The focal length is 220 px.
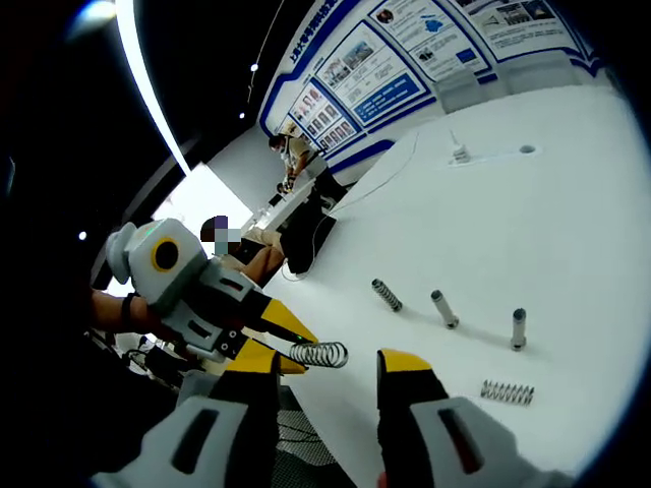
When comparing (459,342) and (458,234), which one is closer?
(459,342)

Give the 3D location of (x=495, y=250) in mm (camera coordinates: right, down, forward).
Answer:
(211, -2, 212)

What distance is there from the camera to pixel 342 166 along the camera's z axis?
359.9cm

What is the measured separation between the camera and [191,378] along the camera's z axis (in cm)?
21.5

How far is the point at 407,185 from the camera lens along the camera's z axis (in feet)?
1.724

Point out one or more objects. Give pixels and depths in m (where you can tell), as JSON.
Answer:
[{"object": "loose spring", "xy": [507, 391]}, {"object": "bare pins", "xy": [444, 307], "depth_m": 0.178}, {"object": "small coil spring", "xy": [318, 355], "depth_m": 0.122}]

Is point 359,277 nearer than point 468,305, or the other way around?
point 468,305

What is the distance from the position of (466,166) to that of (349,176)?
11.616 feet

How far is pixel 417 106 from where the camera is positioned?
177.3 cm

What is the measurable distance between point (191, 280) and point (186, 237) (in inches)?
1.61

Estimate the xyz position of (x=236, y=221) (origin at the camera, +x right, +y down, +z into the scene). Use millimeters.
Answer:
(-1933, -638, 4115)

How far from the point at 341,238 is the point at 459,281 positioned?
37.5 cm

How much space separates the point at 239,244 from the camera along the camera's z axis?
1.206 m

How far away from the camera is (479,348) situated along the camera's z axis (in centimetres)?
15.5

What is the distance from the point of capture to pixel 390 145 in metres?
2.540

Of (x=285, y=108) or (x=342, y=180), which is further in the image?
(x=342, y=180)

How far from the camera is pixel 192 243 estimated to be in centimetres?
15.7

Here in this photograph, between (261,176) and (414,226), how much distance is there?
180.72 inches
